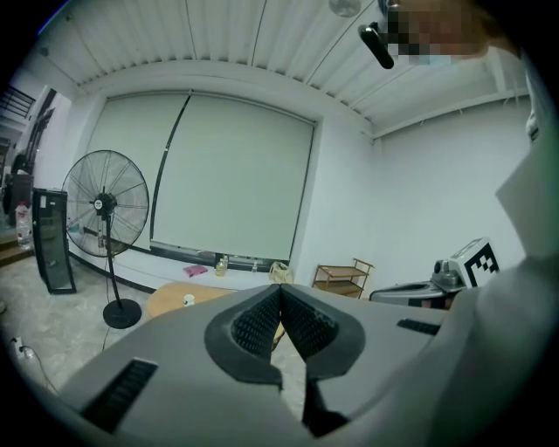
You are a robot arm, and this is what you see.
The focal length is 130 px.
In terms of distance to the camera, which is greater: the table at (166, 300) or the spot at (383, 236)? the spot at (383, 236)
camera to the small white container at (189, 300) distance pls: 2.3 ft
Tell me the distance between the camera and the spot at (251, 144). 4.7 ft
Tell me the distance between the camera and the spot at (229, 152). 4.5 ft
